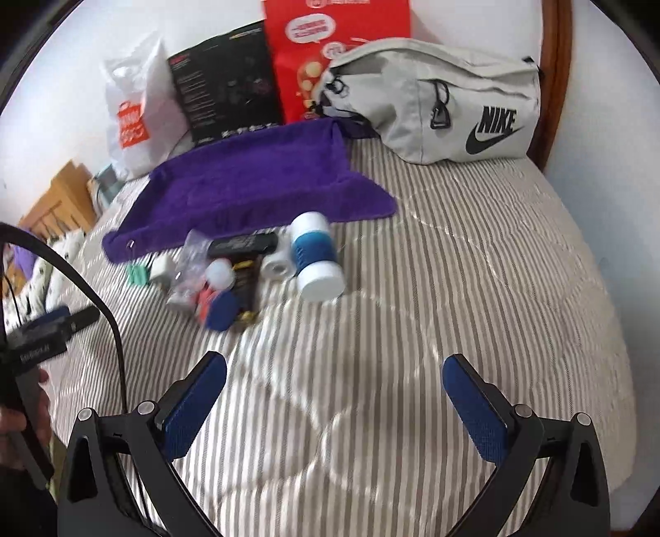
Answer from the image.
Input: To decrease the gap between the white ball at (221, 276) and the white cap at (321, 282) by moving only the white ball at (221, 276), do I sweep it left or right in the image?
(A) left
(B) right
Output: (B) right
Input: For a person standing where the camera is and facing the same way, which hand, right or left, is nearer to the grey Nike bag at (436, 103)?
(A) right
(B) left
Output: (A) right
